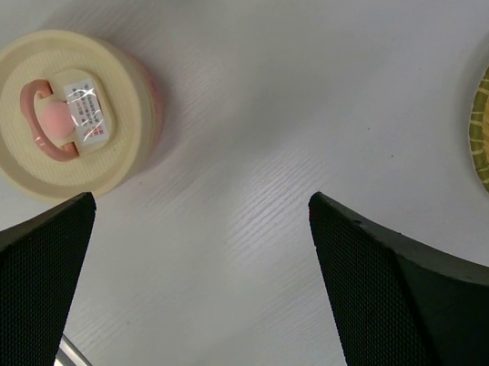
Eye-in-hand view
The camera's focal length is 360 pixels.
gripper has to go right for the white label @ [82, 101]? Write 1 for yes and 0 for no.

0

My fingers vs the woven plate @ [484, 120]: how far apart, left to right (inches)?

right: 7.9

Tell me how far into the scene the woven plate @ [484, 120] sits, measured from the camera. Answer in inches. Just the number.

9.9

